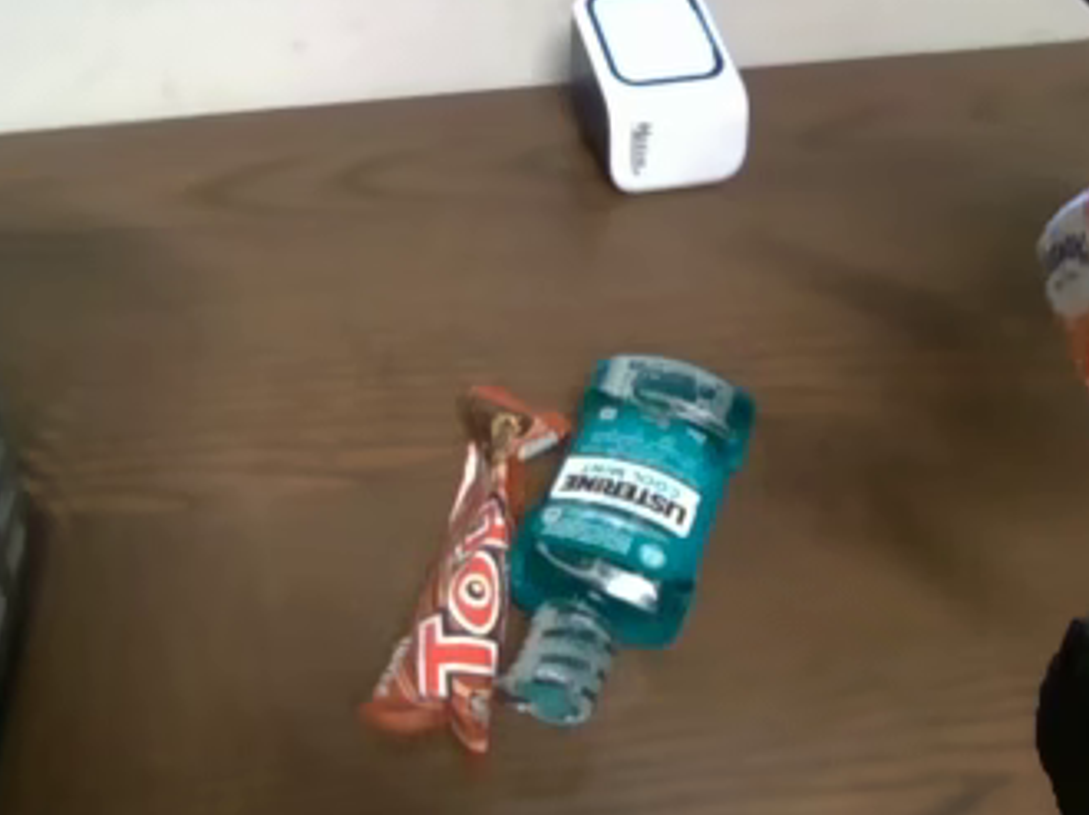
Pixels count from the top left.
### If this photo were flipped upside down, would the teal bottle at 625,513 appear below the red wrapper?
yes

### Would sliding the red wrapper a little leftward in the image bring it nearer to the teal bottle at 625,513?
no

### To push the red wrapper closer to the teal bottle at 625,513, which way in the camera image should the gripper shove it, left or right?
right

